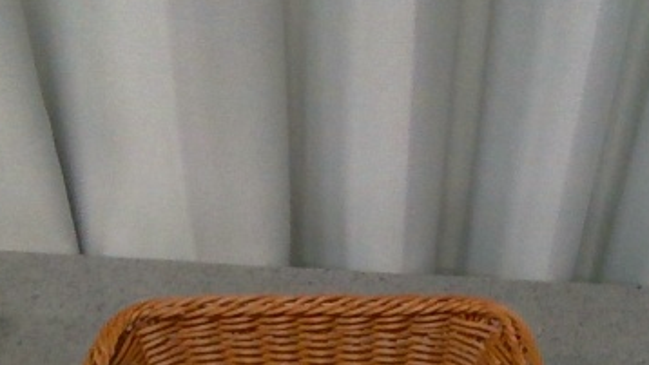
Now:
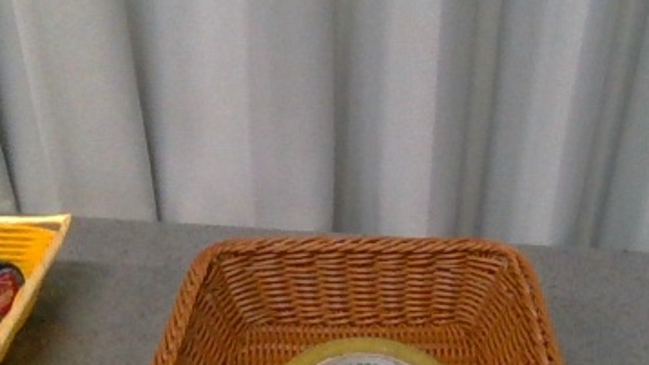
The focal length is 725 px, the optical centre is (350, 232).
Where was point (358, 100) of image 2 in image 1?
[315, 111]
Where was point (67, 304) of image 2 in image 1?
out of view
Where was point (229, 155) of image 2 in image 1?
[160, 178]
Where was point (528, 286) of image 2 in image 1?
[527, 364]
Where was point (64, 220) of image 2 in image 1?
out of view
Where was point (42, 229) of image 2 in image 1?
out of view
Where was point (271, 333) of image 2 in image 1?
out of view
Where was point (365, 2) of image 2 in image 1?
out of view
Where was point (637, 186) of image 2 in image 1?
out of view
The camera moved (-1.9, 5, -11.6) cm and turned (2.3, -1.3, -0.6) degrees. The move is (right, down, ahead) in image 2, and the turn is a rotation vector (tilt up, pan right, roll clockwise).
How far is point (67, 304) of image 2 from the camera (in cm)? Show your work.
Same point in image 1: out of view, so can't triangulate
Estimated depth ≈ 59.0 cm
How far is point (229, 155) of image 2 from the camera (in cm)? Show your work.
Same point in image 1: (160, 178)
Lens distortion: small
Without the rotation = (160, 178) rotated by (-2.3, 1.3, 0.6) degrees = (178, 206)
Parallax in x = 178 − 229 = -51 px
Pixels from centre = 178 − 350 = -172 px
Depth = (focal length × move right − pixels from centre × move ahead) ÷ parallax = (725 × (-1.9) − (-172) × (-11.6)) ÷ (-51) = (-1377.5 − 1995.2) ÷ (-51) = -3372.7 ÷ (-51) = 66.1 cm
